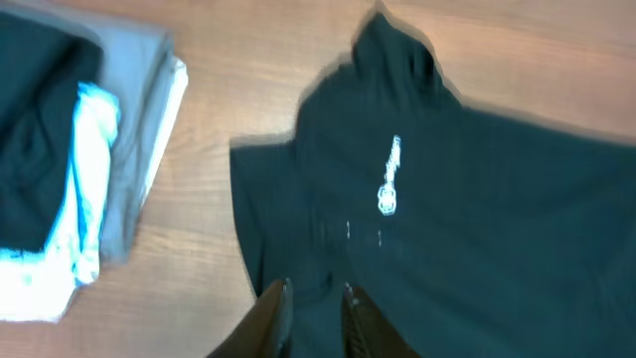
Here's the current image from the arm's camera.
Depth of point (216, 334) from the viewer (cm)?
Around 35.9 centimeters

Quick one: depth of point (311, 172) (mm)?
Around 398 millimeters

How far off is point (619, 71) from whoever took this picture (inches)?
Around 20.1 inches

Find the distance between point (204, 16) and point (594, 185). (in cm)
Around 60.0 centimeters

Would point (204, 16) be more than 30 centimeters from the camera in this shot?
Yes

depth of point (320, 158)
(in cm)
Around 40.3 centimeters

